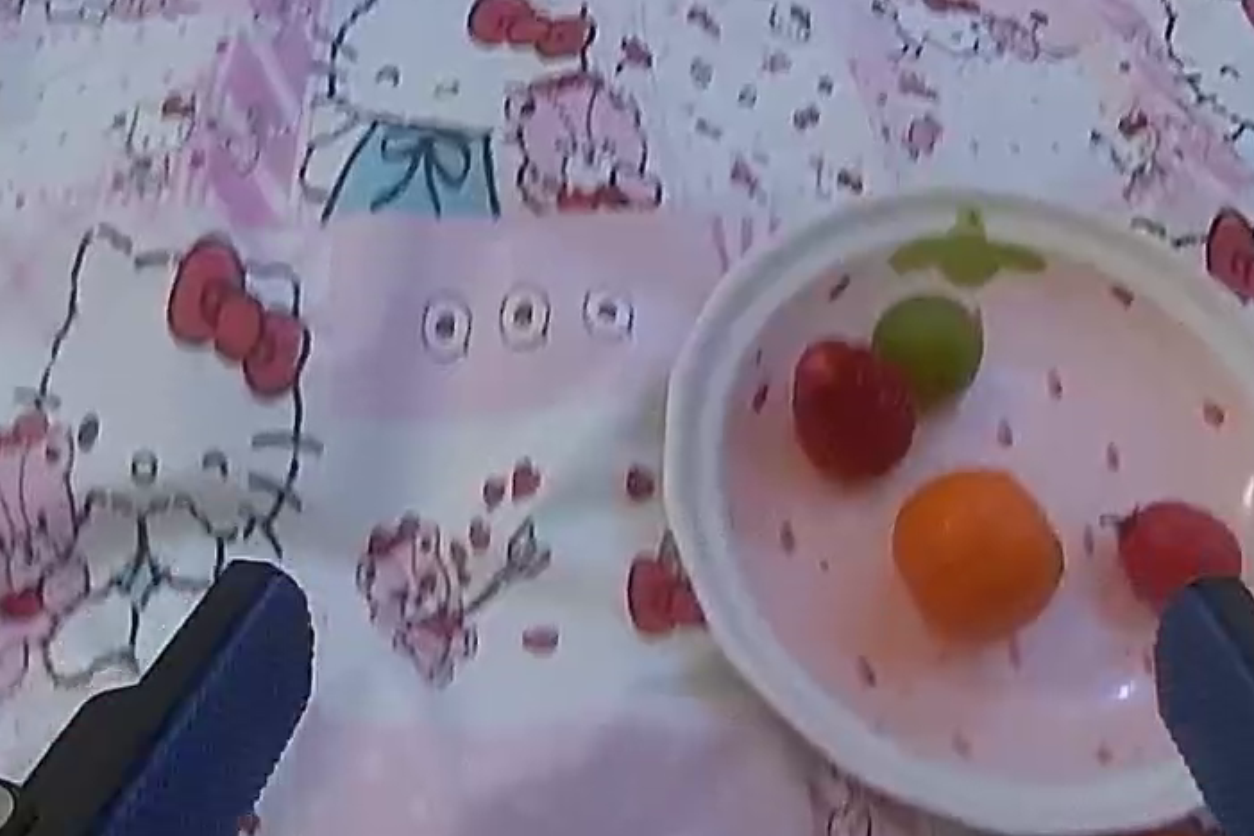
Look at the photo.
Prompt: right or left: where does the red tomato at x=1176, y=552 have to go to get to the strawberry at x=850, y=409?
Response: left

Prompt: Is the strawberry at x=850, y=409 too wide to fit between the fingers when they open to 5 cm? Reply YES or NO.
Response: NO

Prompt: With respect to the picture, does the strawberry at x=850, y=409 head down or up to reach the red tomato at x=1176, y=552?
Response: down

